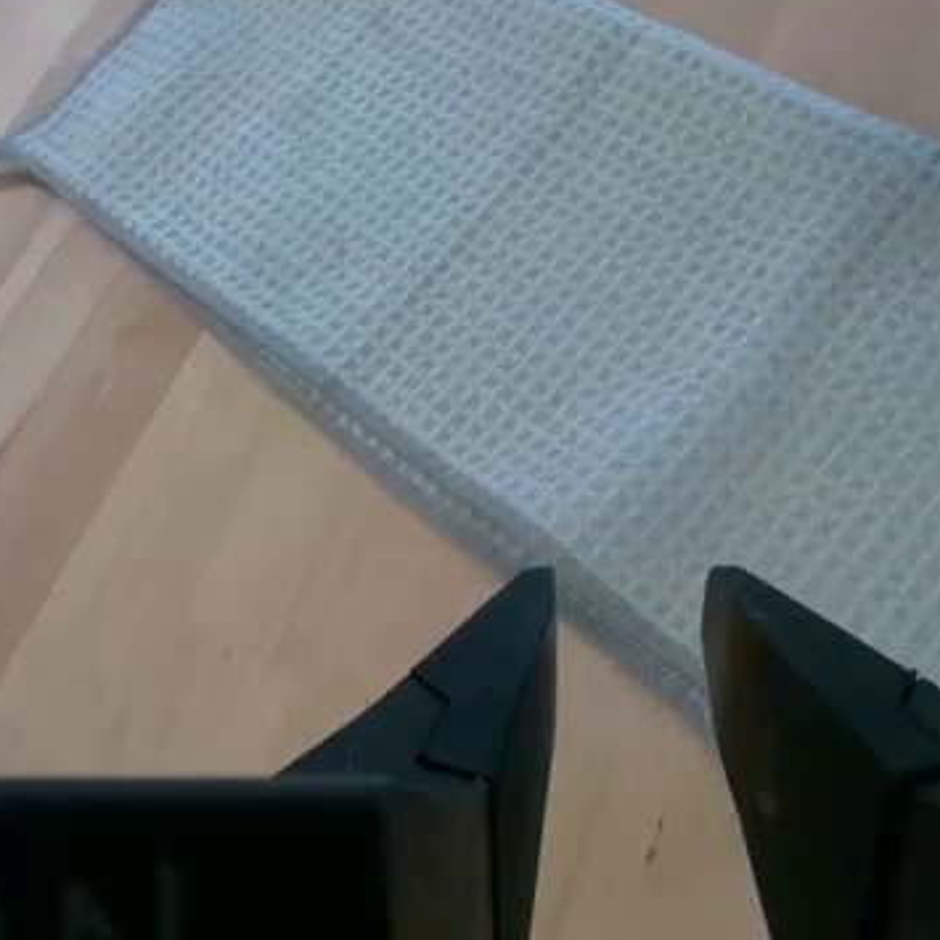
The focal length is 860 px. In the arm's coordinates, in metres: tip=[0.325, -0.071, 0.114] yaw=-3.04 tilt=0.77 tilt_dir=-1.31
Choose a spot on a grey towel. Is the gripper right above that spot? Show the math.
Grey towel: at (589, 334)
Where the gripper would land: (657, 731)
Error right in the image ≈ -0.015 m
Error up in the image ≈ 0.116 m
Image right, in the arm's axes = (cos(yaw), sin(yaw)) = (cos(-3.04), sin(-3.04)) = (-0.995, -0.101)
Image up, in the arm's axes = (-sin(yaw), cos(yaw)) = (0.101, -0.995)
Move = error right × image right + error up × image up = -0.015 × (-0.995, -0.101) + 0.116 × (0.101, -0.995) = (0.027, -0.114) m
Goal = tip + move = (0.325, -0.071) + (0.027, -0.114) = (0.352, -0.185) m
Length of the move = √(0.027² + (-0.114)²) = 0.117 m
Lined up (within 0.02 m)? 0.117 ≥ 0.02, so no
